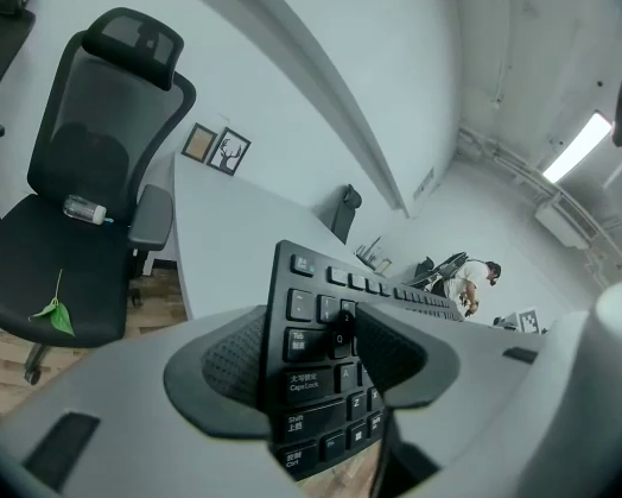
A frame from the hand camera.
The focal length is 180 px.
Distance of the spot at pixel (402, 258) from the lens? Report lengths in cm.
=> roughly 278.2 cm
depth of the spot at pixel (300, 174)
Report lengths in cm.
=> roughly 93.4 cm
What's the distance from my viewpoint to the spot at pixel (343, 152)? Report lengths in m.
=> roughly 1.020 m
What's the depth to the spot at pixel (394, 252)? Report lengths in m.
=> roughly 2.862 m
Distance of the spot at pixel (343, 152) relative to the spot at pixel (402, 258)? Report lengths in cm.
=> roughly 233.3 cm
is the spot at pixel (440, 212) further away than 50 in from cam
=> yes
